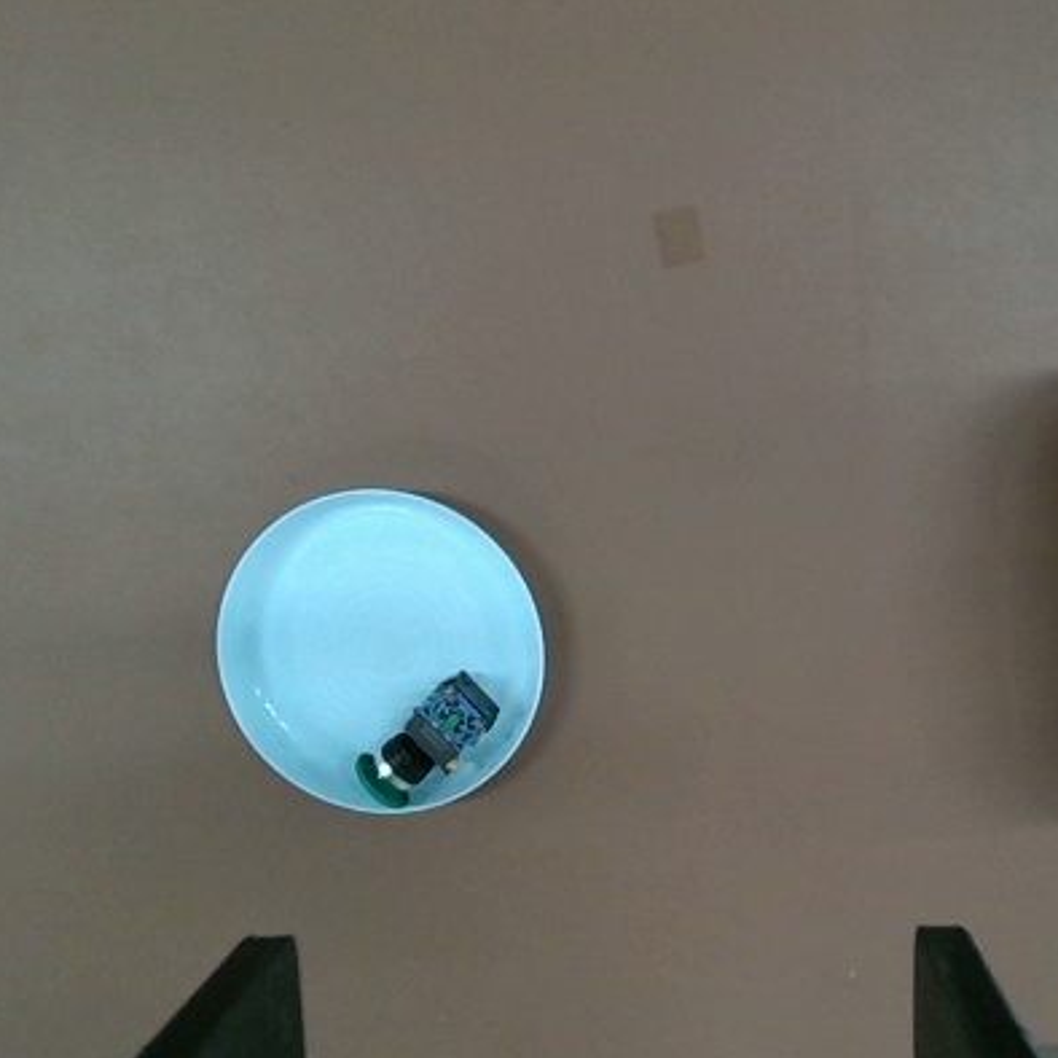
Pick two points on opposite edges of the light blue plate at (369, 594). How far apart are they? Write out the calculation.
Actual size ≈ 18.6 cm
Edge pixels: (218, 652), (543, 652)
Apparent size = 543 − 218 = 325 px
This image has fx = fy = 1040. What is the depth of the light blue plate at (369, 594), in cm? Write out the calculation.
Depth = focal length × actual size / apparent size = 1040 × 18.6 / 325 = 59.5 cm
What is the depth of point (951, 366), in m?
0.56
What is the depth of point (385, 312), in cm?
57.0
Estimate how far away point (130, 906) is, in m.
0.63
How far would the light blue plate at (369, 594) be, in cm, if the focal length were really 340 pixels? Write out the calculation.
Depth = focal length × actual size / apparent size = 340 × 18.6 / 325 = 19.5 cm
